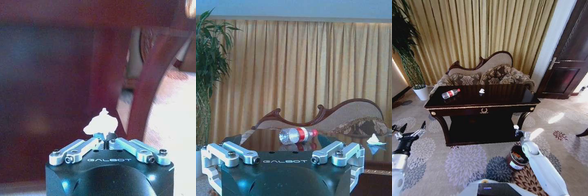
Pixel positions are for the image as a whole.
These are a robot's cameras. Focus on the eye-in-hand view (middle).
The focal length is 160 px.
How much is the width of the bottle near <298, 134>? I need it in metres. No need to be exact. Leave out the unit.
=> 0.06
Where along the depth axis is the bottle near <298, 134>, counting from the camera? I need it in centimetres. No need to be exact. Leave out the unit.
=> 66
